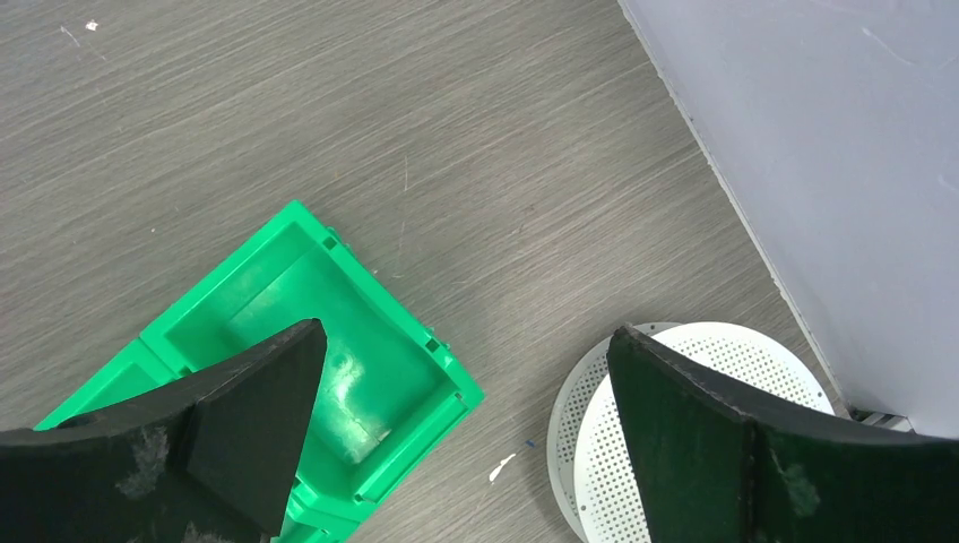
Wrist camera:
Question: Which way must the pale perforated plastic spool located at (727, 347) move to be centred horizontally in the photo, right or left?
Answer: left

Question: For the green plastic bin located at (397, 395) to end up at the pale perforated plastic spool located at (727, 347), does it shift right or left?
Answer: right

